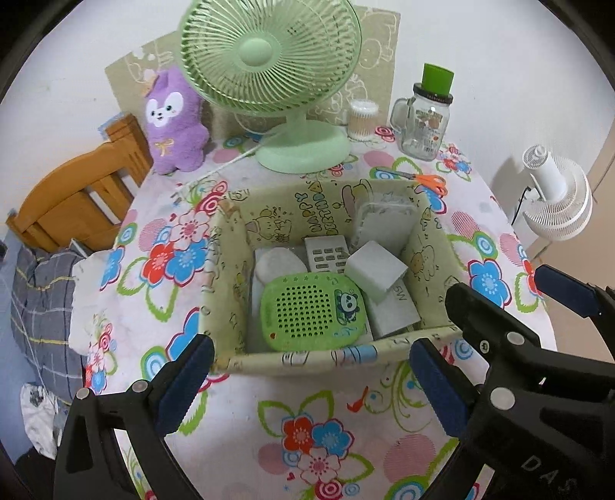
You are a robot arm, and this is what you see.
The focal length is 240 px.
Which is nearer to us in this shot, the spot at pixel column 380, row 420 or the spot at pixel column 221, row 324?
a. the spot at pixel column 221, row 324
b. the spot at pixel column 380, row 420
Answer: a.
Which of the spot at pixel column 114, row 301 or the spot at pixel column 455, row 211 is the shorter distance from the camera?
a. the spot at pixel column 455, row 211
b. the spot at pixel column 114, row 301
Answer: b.
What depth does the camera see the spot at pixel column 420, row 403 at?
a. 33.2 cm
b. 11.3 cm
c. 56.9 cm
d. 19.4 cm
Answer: d.
